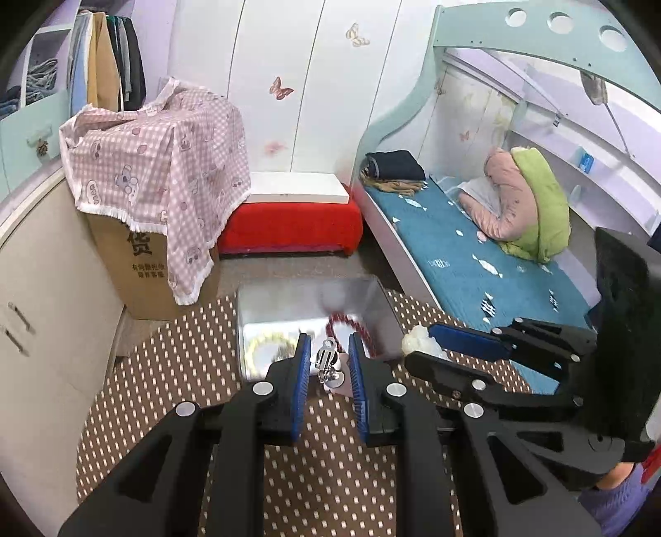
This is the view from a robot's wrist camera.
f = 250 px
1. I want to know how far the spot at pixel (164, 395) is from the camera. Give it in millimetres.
194 mm
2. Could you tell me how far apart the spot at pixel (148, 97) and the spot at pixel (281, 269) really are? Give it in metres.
1.233 m
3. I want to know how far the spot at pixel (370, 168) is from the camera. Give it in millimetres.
1281 mm
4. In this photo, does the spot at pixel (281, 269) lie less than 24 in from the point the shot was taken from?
no
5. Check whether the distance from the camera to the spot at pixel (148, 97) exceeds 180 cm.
no
